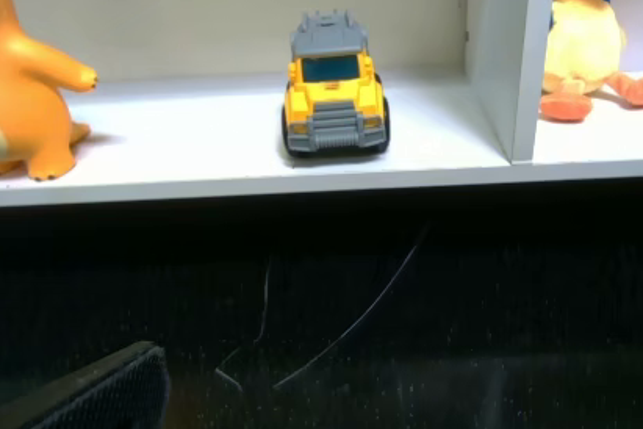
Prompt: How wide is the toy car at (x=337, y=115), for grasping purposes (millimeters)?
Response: I'd say 52 millimeters.

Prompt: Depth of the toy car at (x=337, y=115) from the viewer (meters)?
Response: The depth is 0.274 meters.

